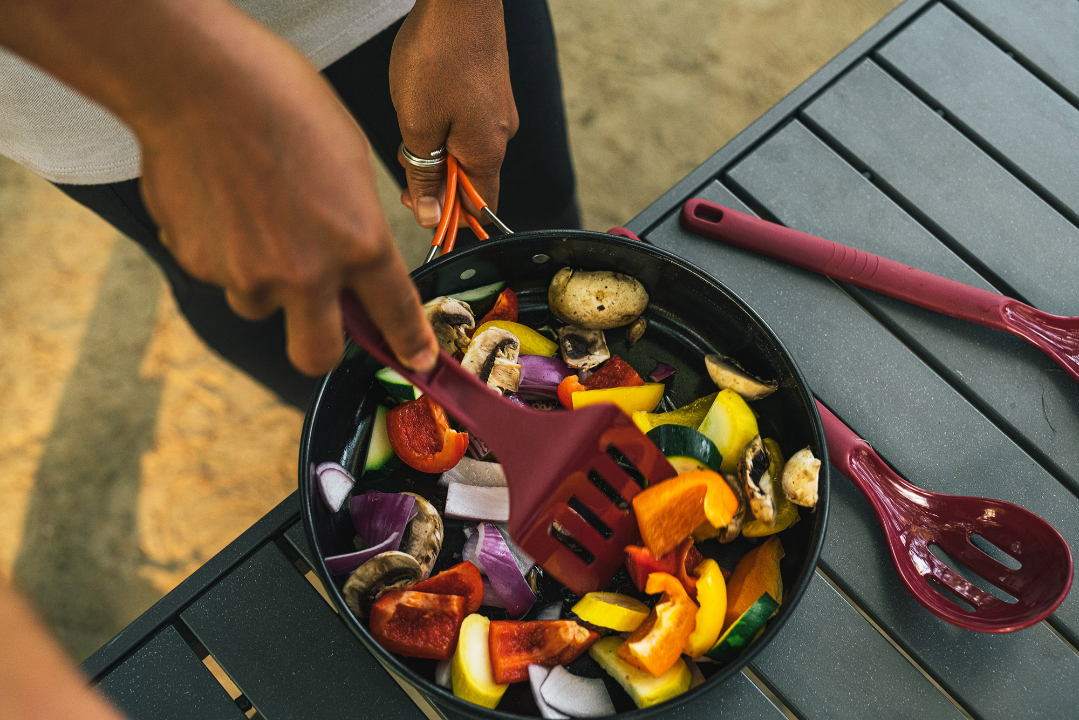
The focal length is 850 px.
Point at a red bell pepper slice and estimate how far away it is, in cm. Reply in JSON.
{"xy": [534, 645], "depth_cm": 41.8}
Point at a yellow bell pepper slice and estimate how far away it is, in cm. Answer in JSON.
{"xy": [708, 609], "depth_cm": 41.6}
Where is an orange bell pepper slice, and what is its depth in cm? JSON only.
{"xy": [682, 508], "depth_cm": 41.5}
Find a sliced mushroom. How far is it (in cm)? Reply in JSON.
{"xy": [595, 298], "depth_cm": 47.9}
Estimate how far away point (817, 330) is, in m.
0.533
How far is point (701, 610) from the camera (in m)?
0.415
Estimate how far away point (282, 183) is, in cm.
27.0
